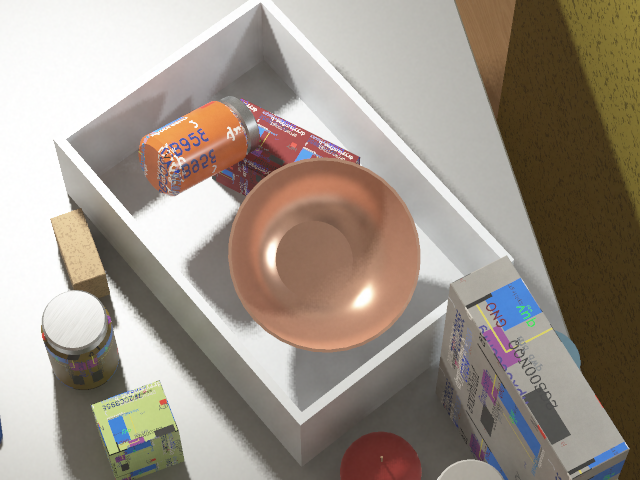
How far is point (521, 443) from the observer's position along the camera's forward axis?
1.851 metres

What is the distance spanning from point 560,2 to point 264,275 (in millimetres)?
630

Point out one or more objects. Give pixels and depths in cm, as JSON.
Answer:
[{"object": "bowl", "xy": [324, 254], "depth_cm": 207.2}, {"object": "jar", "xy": [79, 340], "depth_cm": 198.3}]

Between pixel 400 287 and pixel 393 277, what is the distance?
1.6 cm

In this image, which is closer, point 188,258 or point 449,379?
point 449,379

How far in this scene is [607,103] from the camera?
7.829ft

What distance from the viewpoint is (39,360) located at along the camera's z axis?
2.089 metres

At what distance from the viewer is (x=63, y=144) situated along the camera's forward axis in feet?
6.735

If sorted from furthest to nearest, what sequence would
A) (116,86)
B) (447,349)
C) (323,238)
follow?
(116,86), (323,238), (447,349)

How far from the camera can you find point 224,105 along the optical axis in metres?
2.051

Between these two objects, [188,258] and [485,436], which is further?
[188,258]

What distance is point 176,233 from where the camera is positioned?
2142 mm

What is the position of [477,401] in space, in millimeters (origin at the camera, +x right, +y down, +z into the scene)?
(143, 147, 1930)

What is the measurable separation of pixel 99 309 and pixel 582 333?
0.977 meters

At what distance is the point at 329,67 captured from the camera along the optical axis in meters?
2.087

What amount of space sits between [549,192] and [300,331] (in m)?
0.833

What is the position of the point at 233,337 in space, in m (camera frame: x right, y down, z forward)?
(-0.080, 0.090, 1.969)

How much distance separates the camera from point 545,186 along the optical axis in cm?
280.5
